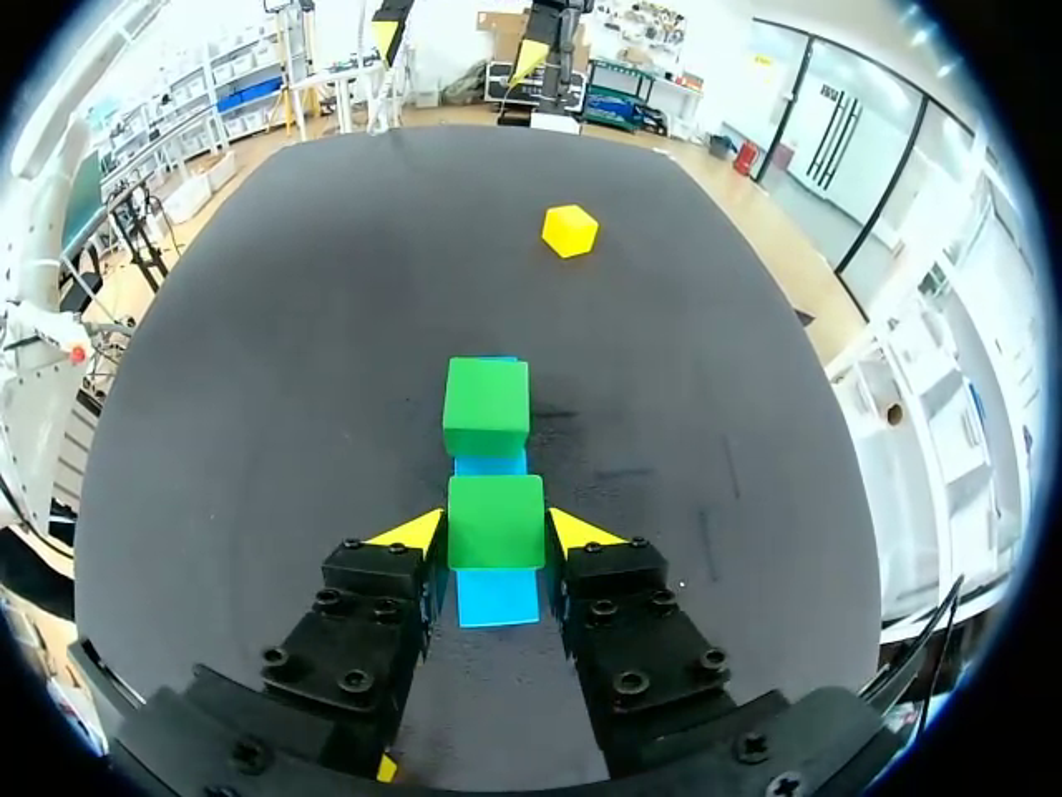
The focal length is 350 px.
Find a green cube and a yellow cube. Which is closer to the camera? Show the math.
Green cube: at (495, 513), depth ≈ 10.0 cm
Yellow cube: at (569, 231), depth ≈ 24.6 cm
Compare the depths: 10.0 < 24.6
Closer to the camera: green cube
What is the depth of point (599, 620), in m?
0.060
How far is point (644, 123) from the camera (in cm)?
303.6
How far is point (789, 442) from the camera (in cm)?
19.6
